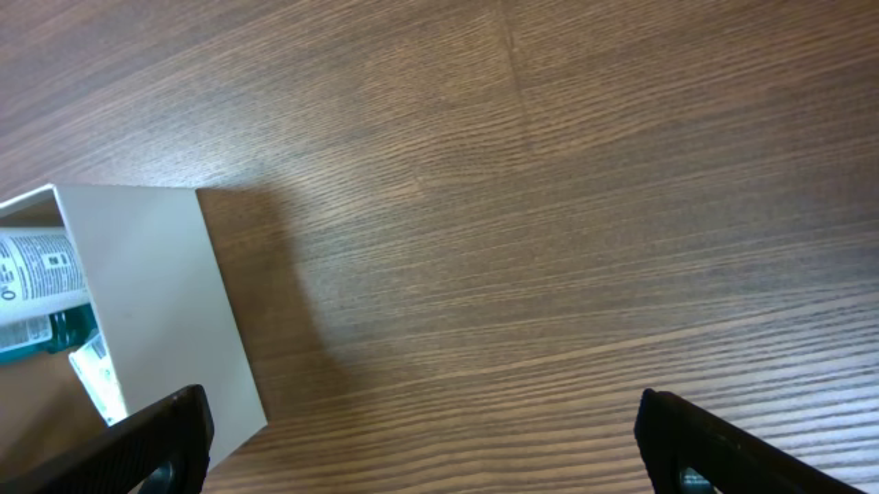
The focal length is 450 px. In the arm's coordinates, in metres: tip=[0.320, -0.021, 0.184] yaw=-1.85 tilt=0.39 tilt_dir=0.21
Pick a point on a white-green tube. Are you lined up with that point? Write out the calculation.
White-green tube: pixel (44, 288)
Going straight down, the gripper lands at: (495, 275)
Offset right in the image ≈ -0.250 m
Offset up in the image ≈ -0.004 m
Image right, in the arm's axes = (cos(yaw), sin(yaw)) = (cos(-1.85), sin(-1.85)) = (-0.276, -0.961)
Image up, in the arm's axes = (-sin(yaw), cos(yaw)) = (0.961, -0.276)
Move = offset right × image right + offset up × image up = -0.250 × (-0.276, -0.961) + (-0.004) × (0.961, -0.276) = (0.065, 0.241) m
Target = tip + move = (0.320, -0.021) + (0.065, 0.241) = (0.385, 0.220) m
Length of the move = √(0.065² + 0.241²) = 0.250 m
Lined up (within 0.02 m)? 0.250 ≥ 0.02, so no
